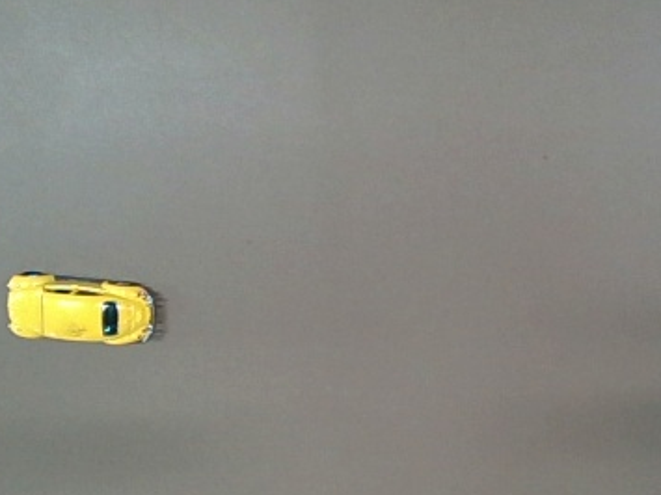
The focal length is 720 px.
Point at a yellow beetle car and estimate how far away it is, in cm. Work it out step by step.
Location: (69, 307)
Opposite edges: (8, 303), (153, 313)
Apparent size = sqrt((153 - 8)^2 + (313 - 303)^2) = 145 px
Real size ≈ 10.4 cm
Distance = focal length * real size / apparent size = 720 * 10.4 / 145 = 51.6 cm
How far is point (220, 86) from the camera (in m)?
0.52
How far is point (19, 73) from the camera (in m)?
0.52
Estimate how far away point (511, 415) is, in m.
0.56
